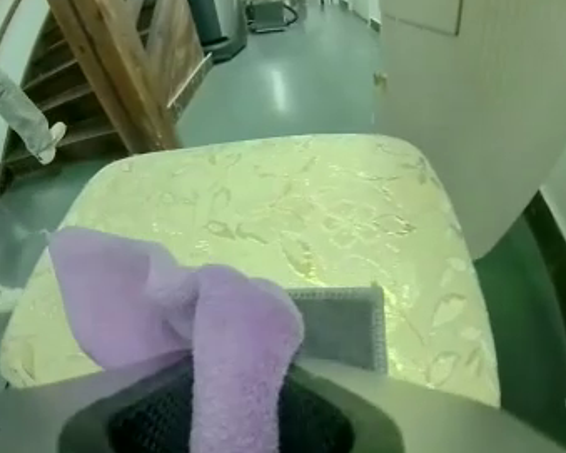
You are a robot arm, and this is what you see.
seat (x, y):
(271, 221)
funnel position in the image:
Not found.
